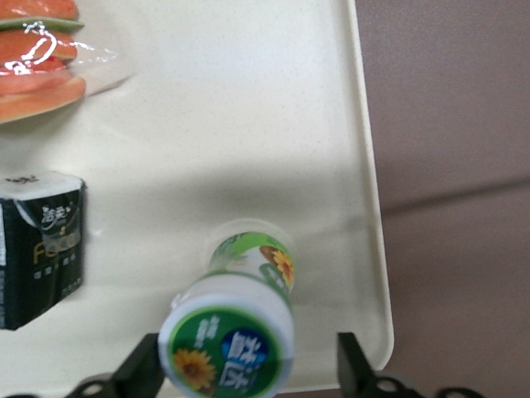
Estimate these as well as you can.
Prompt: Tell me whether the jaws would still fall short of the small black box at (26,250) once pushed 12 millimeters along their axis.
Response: Yep

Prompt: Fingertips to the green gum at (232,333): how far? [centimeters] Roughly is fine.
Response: 3 centimeters, roughly.

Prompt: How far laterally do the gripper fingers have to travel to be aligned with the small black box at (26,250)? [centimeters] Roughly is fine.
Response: 12 centimeters left, approximately.

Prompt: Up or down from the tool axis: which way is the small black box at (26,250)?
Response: The gripper should go up.

